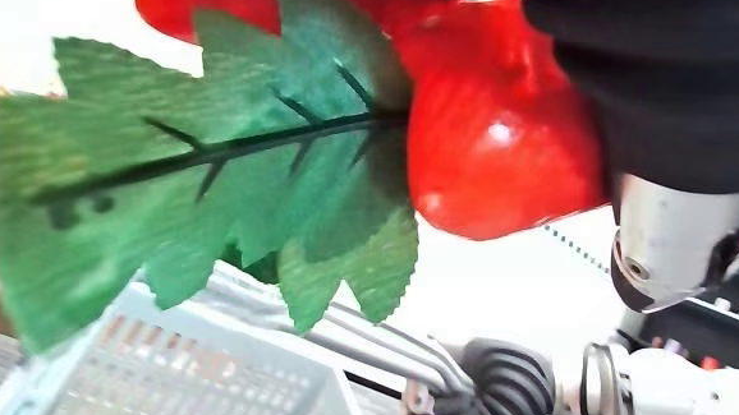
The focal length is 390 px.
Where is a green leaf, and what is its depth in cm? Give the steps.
Pixel: (376, 271)
Opposite edges: (285, 299), (416, 255)
Size in pixels = √((416 − 285)² + (299 − 255)²) = 138 px
Actual size ≈ 3.4 cm
Distance = focal length × actual size ÷ size in pixels = 390 × 3.4 ÷ 138 = 9.6 cm
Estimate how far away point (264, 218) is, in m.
0.087
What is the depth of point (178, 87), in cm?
7.6
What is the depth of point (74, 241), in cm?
7.1
